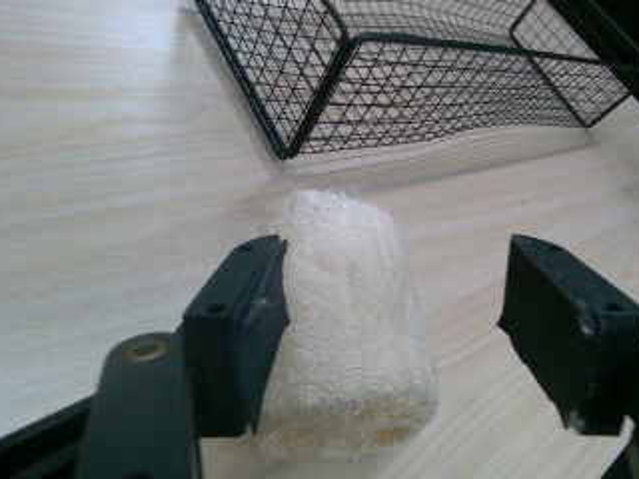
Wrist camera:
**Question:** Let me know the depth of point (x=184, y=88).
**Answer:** 22.9 cm or so.

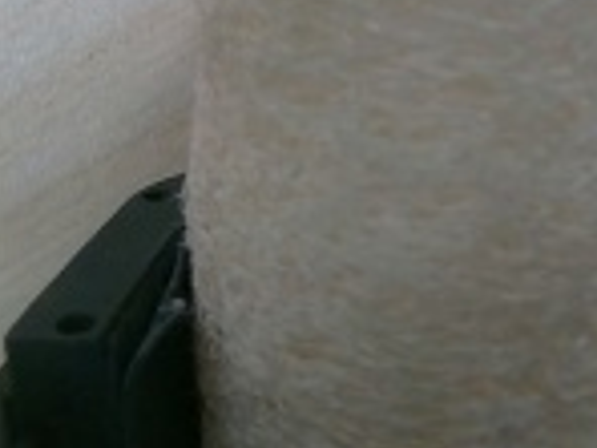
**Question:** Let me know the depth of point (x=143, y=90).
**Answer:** 11.4 cm or so.

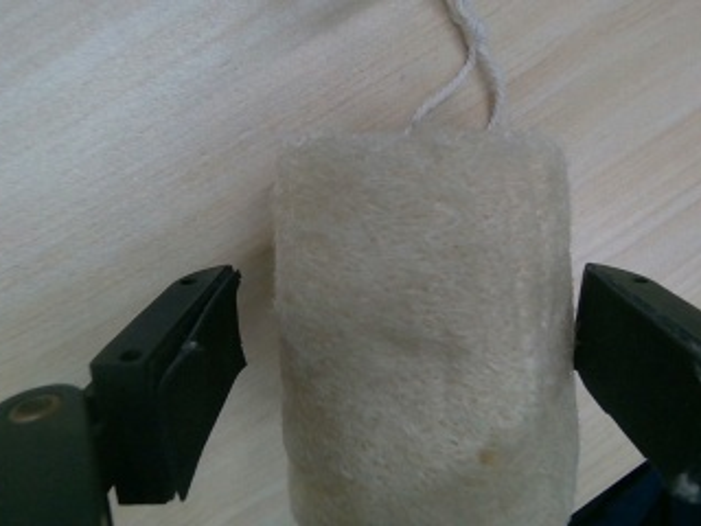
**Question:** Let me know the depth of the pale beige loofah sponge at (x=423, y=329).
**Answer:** 8.0 cm or so.

